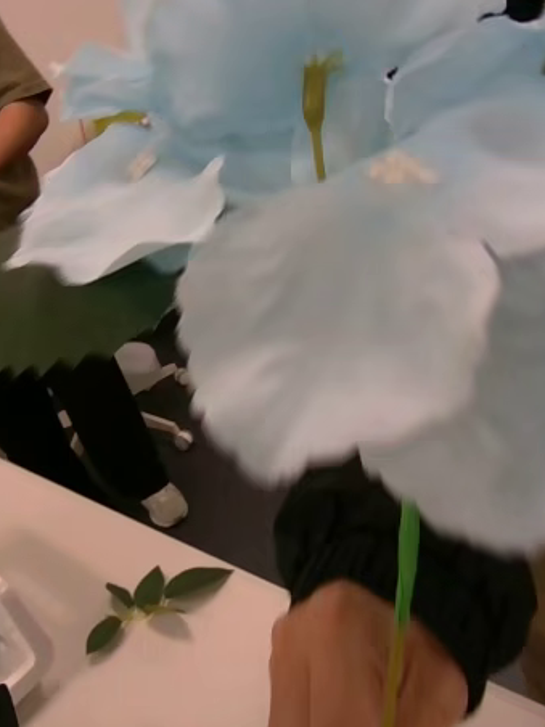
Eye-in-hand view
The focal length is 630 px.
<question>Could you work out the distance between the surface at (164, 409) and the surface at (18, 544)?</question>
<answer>1.59 meters</answer>
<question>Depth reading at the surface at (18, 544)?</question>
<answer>0.80 meters</answer>
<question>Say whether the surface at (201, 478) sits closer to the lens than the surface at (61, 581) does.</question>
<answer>nope</answer>
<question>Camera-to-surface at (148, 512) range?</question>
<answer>1.87 meters</answer>
